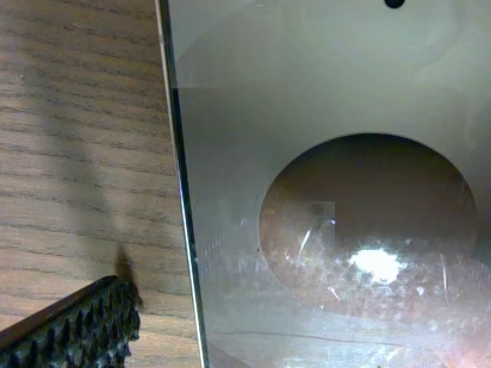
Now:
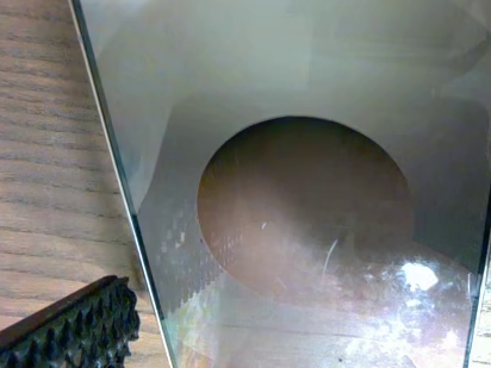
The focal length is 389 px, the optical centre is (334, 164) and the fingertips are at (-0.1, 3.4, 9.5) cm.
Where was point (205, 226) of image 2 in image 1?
[265, 235]
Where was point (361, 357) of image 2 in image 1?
[399, 365]
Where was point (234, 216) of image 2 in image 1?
[296, 226]
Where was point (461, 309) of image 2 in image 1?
out of view
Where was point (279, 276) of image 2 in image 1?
[333, 287]
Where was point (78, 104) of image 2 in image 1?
[135, 102]
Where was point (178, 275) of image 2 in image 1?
[228, 282]
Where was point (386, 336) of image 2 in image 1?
[428, 345]
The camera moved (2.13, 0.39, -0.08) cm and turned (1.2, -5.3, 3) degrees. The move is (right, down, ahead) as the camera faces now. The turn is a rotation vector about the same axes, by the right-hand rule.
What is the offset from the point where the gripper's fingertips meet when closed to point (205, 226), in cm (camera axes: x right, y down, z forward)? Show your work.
Match in image 1: (265, 235)
Lens distortion: small
Corrected for the turn = (265, 235) rotated by (-1.2, 5.3, -3) degrees = (305, 245)
Parallax in x = 305 - 205 = 100 px
Pixels from centre = 305 - 334 = -29 px
Depth = (focal length * move right - pixels from centre * move ahead) / parallax = (389 * 2.13 - (-29) * (-0.08)) / 100 = (828.57 - 2.32) / 100 = 826.25 / 100 = 8.3 cm
Right of the camera = (x - centre x) * depth / focal length = (205 - 334) * 8.3 / 389 = -2.8 cm
Down from the camera = (y - centre y) * depth / focal length = (226 - 164) * 8.3 / 389 = 1.3 cm
Offset = (right, down, depth) - fingertips = (-2.8, 1.3, 8.3) - (-0.1, 3.4, 9.5) = (-2.7, -2.1, -1.2) cm
Between the fingers? no
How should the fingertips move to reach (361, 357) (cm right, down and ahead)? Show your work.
Match in image 1: (399, 365)
Lens distortion: small
Corrected for the turn = (399, 365) rotated by (-1.2, 5.3, -3) degrees = (449, 375)
Parallax in x = 449 - 361 = 88 px
Pixels from centre = 449 - 334 = 115 px
Depth = (focal length * move right - pixels from centre * move ahead) / parallax = (389 * 2.13 - 115 * (-0.08)) / 88 = (828.57 - (-9.2)) / 88 = 837.77 / 88 = 9.5 cm
Right of the camera = (x - centre x) * depth / focal length = (361 - 334) * 9.5 / 389 = 0.7 cm
Down from the camera = (y - centre y) * depth / focal length = (357 - 164) * 9.5 / 389 = 4.7 cm
Offset = (right, down, depth) - fingertips = (0.7, 4.7, 9.5) - (-0.1, 3.4, 9.5) = (0.8, 1.3, 0.0) cm
Between the fingers? maybe
